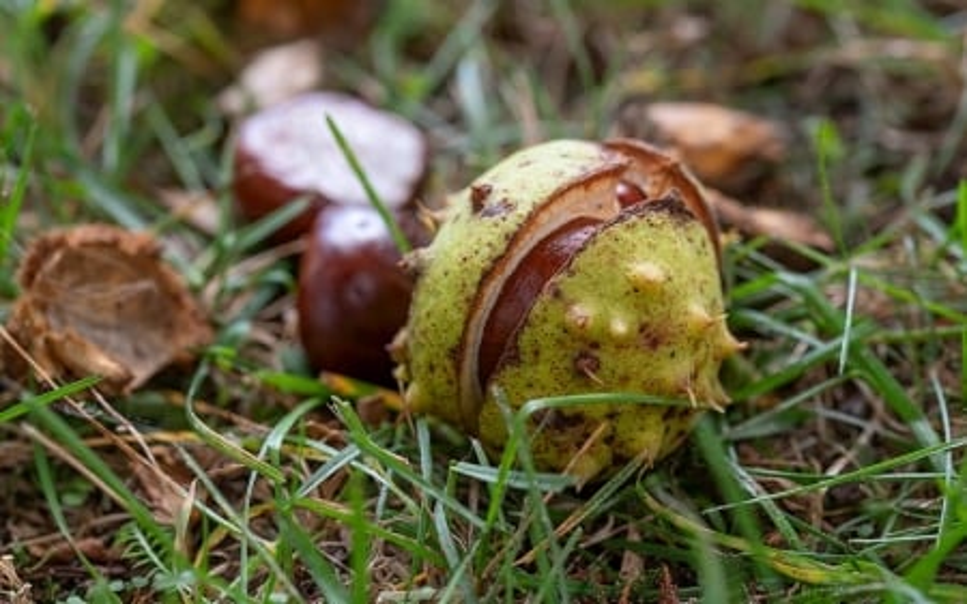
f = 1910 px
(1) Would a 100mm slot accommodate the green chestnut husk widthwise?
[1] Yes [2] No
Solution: [1] Yes
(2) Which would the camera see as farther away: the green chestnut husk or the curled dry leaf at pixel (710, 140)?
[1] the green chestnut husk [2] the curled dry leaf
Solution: [2] the curled dry leaf
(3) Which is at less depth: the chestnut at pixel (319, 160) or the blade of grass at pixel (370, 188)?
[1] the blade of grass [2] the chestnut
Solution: [1] the blade of grass
